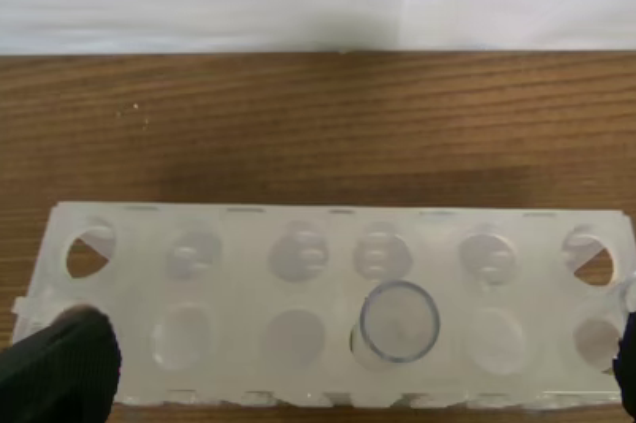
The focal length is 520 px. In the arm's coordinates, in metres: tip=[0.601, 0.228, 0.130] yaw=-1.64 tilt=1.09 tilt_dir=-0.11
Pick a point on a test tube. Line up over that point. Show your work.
Test tube: pixel (394, 338)
Spot straight below the gripper: (370, 375)
Error right in the image ≈ 0.006 m
Error up in the image ≈ 0.009 m
Image right, in the arm's axes = (cos(yaw), sin(yaw)) = (cos(-1.64), sin(-1.64)) = (-0.069, -0.998)
Image up, in the arm's axes = (-sin(yaw), cos(yaw)) = (0.998, -0.069)
Move = error right × image right + error up × image up = 0.006 × (-0.069, -0.998) + 0.009 × (0.998, -0.069) = (0.009, -0.007) m
Target = tip + move = (0.601, 0.228) + (0.009, -0.007) = (0.610, 0.221) m
Length of the move = √(0.009² + (-0.007)²) = 0.011 m
Lined up to begin with (within 0.02 m)? 0.011 < 0.02, so yes
